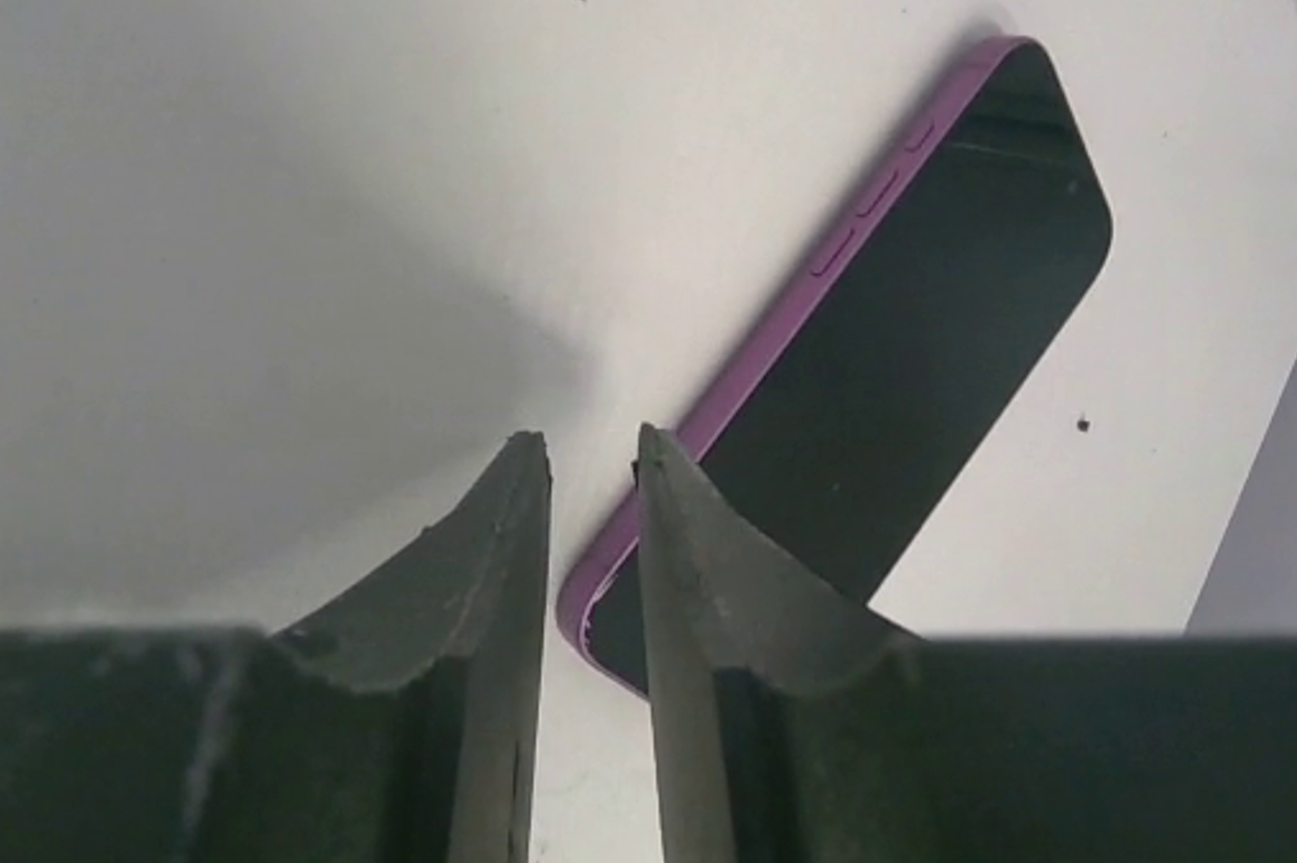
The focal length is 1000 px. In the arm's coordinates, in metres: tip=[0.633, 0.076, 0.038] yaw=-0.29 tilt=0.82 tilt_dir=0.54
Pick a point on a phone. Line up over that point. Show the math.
Phone: pixel (836, 427)
Where the gripper would land: (537, 419)
Offset right in the image ≈ 0.064 m
Offset up in the image ≈ -0.015 m
Image right, in the arm's axes = (cos(yaw), sin(yaw)) = (cos(-0.29), sin(-0.29)) = (0.958, -0.286)
Image up, in the arm's axes = (-sin(yaw), cos(yaw)) = (0.286, 0.958)
Move = offset right × image right + offset up × image up = 0.064 × (0.958, -0.286) + (-0.015) × (0.286, 0.958) = (0.057, -0.033) m
Goal = tip + move = (0.633, 0.076) + (0.057, -0.033) = (0.690, 0.043) m
Length of the move = √(0.057² + (-0.033)²) = 0.066 m
Lined up already (within 0.02 m)? 0.066 ≥ 0.02, so no
